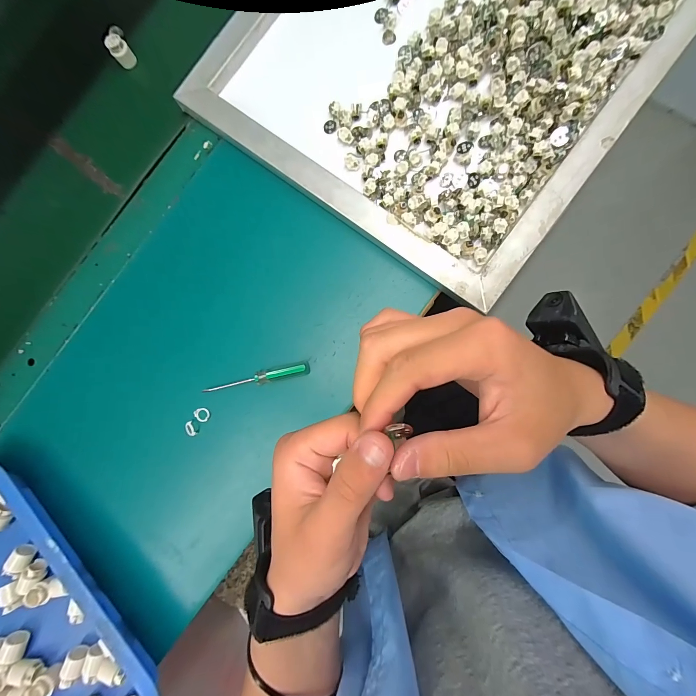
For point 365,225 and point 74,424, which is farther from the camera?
point 74,424

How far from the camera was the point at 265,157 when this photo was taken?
346 millimetres

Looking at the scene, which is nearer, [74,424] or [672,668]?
[672,668]

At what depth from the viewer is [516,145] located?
32.7 cm

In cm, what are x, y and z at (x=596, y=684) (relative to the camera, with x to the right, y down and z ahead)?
(12.5, 16.9, 16.1)

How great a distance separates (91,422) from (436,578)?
41.5cm

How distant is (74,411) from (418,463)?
0.428m

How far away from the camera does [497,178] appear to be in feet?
1.097

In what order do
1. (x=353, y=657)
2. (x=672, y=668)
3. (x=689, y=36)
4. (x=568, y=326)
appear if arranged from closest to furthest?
(x=672, y=668) < (x=568, y=326) < (x=353, y=657) < (x=689, y=36)

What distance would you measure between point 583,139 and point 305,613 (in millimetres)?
465

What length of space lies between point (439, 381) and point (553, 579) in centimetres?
15.3

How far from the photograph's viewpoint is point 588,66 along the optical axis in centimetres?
32.3

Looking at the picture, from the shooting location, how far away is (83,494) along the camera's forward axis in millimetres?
372

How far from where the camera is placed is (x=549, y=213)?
0.317 metres

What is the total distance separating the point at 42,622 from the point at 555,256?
163.5 cm

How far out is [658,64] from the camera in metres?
0.318

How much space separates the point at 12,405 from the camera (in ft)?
1.229

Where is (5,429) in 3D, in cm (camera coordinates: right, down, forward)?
(-39.7, 9.4, 37.2)

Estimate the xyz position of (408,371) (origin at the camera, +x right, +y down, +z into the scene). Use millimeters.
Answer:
(27, 11, 145)

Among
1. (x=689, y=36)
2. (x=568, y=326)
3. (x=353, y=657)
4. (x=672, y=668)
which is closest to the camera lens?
(x=672, y=668)

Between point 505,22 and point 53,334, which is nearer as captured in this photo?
point 505,22

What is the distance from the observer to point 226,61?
358 millimetres

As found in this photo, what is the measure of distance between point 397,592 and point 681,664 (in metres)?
0.184
